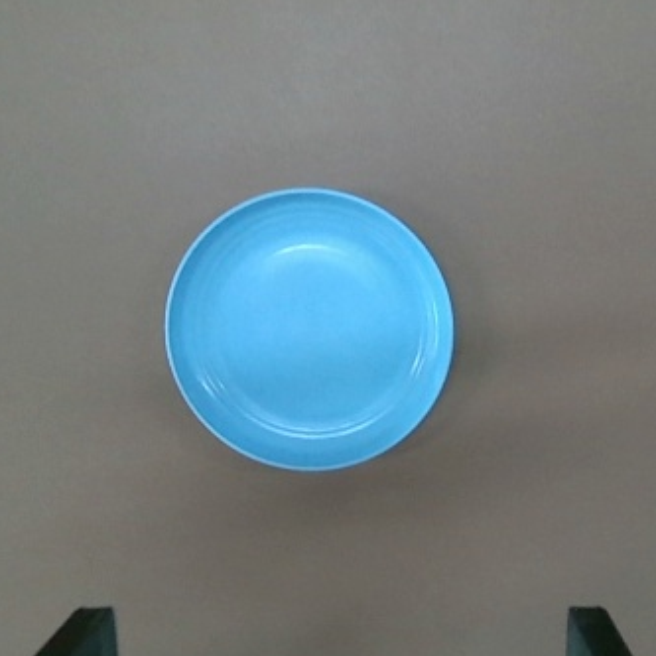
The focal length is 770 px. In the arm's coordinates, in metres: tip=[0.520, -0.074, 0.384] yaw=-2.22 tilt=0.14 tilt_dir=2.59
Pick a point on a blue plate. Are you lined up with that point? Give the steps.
Blue plate: pixel (310, 331)
Going straight down, the gripper lands at: (369, 300)
Offset right in the picture ≈ -0.042 m
Offset up in the picture ≈ -0.022 m
Picture right, in the arm's axes = (cos(yaw), sin(yaw)) = (cos(-2.22), sin(-2.22)) = (-0.605, -0.797)
Picture up, in the arm's axes = (-sin(yaw), cos(yaw)) = (0.797, -0.605)
Move = offset right × picture right + offset up × picture up = -0.042 × (-0.605, -0.797) + (-0.022) × (0.797, -0.605) = (0.008, 0.047) m
Target = tip + move = (0.520, -0.074) + (0.008, 0.047) = (0.528, -0.027) m
Length of the move = √(0.008² + 0.047²) = 0.048 m
Lined up (within 0.02 m)? 0.048 ≥ 0.02, so no
